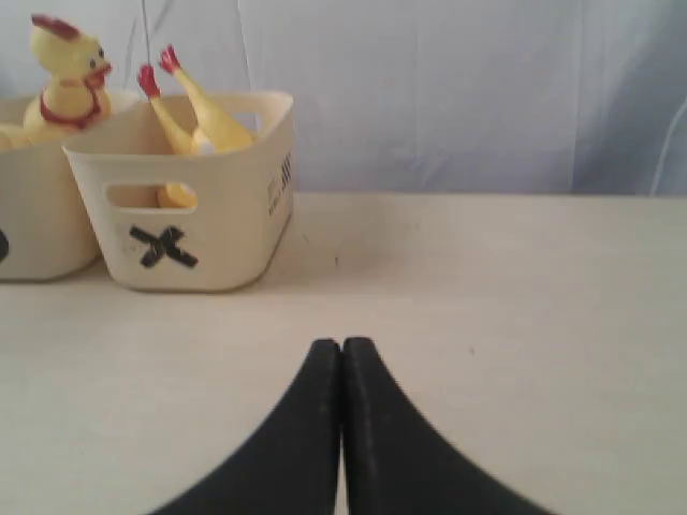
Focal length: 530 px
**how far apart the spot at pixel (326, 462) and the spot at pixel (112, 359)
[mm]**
about 395 mm

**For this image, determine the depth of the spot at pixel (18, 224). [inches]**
about 19.2 in

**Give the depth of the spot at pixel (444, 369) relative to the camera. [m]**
about 0.392 m

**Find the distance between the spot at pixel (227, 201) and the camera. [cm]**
about 44.6 cm

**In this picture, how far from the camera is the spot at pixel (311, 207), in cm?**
about 66.2 cm

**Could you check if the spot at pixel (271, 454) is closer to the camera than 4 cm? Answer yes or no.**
no

